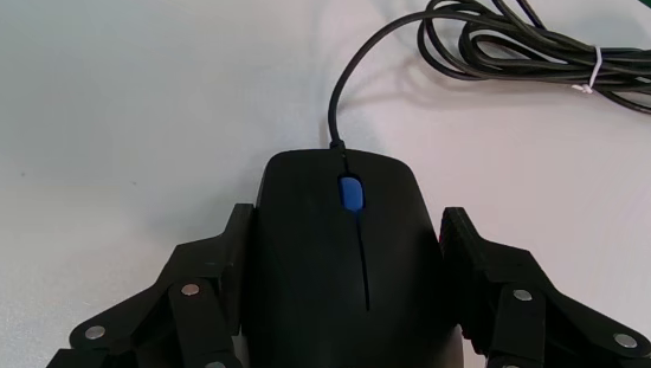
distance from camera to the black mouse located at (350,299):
12.5 centimeters
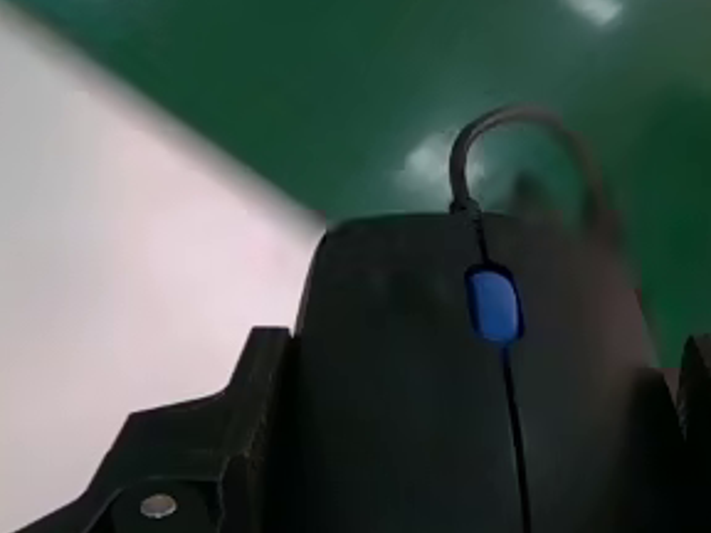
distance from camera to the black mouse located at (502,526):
12.2 centimeters
